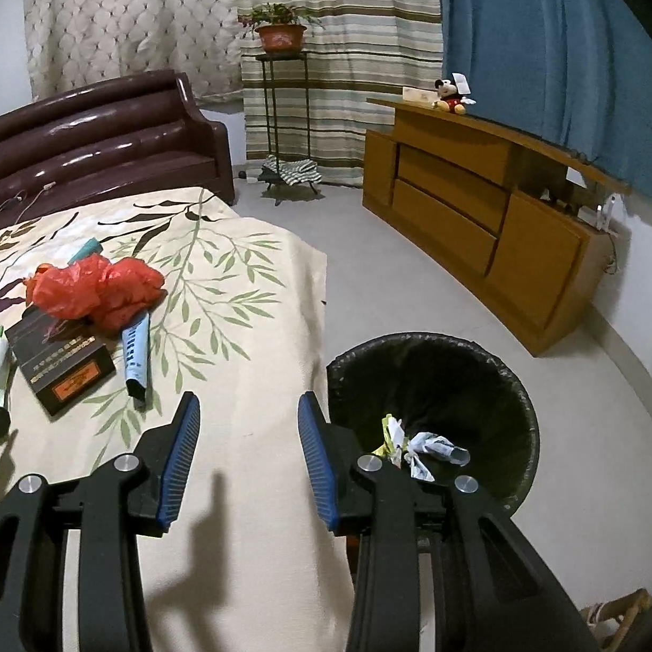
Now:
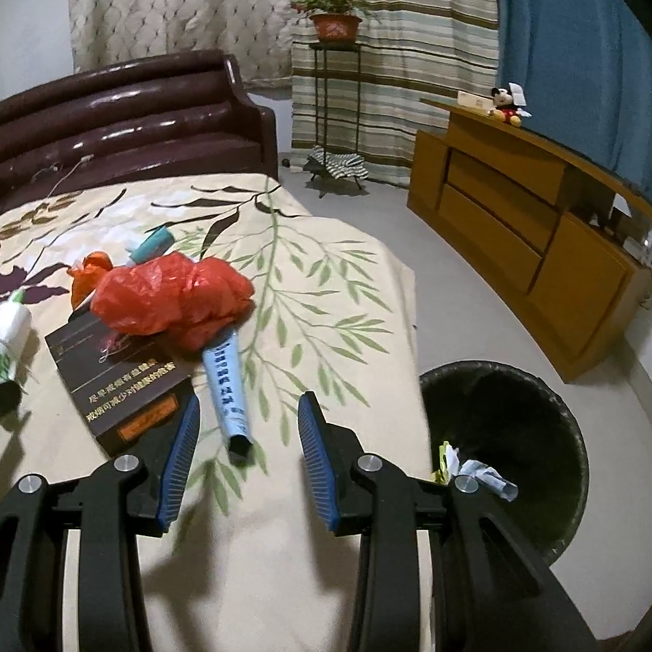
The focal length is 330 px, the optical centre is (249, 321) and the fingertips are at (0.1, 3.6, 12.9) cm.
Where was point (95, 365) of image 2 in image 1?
[39, 346]
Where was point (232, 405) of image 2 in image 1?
[131, 361]
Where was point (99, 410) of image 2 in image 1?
[39, 374]
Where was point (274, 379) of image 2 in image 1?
[174, 345]
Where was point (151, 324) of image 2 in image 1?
[74, 307]
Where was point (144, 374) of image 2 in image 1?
[73, 347]
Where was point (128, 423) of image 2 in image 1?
[60, 383]
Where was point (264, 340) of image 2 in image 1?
[171, 319]
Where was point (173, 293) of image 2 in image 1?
[90, 283]
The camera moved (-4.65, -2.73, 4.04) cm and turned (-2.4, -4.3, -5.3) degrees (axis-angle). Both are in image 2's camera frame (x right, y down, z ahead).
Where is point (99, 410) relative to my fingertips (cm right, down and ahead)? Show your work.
In image 1: (39, 374)
Lens distortion: large, but it mostly cancels out here
With the camera's turn undone = (39, 374) rotated by (2.4, 4.3, 5.3) degrees = (70, 340)
Parallax in y = 340 - 410 = -70 px
Pixels from centre = 340 - 321 = 19 px
Depth = (focal length * move down - pixels from centre * move ahead) / parallax = (330 * (-2.73) - 19 * 4.04) / (-70) = (-900.9 - 76.76) / (-70) = -977.66 / (-70) = 14.0 cm
Right of the camera: about -7.1 cm
Down from the camera: about 4.2 cm
Offset = (right, down, depth) - fingertips = (-7.1, 4.2, 14.0) - (0.1, 3.6, 12.9) = (-7.2, 0.6, 1.1) cm
Between the fingers? no
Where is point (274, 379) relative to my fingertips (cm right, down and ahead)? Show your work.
In image 1: (174, 345)
Lens distortion: small
With the camera's turn undone = (174, 345) rotated by (2.4, 4.3, 5.3) degrees = (199, 325)
Parallax in x = 199 - 274 = -75 px
Pixels from centre = 199 - 249 = -50 px
Depth = (focal length * move right - pixels from centre * move ahead) / parallax = (330 * (-4.65) - (-50) * 4.04) / (-75) = (-1534.5 - (-202)) / (-75) = -1332.5 / (-75) = 17.8 cm
Right of the camera = (x - centre x) * depth / focal length = (274 - 249) * 17.8 / 330 = 1.3 cm
Down from the camera = (y - centre y) * depth / focal length = (379 - 321) * 17.8 / 330 = 3.1 cm
Offset = (right, down, depth) - fingertips = (1.3, 3.1, 17.8) - (0.1, 3.6, 12.9) = (1.2, -0.5, 4.9) cm
Between the fingers? no
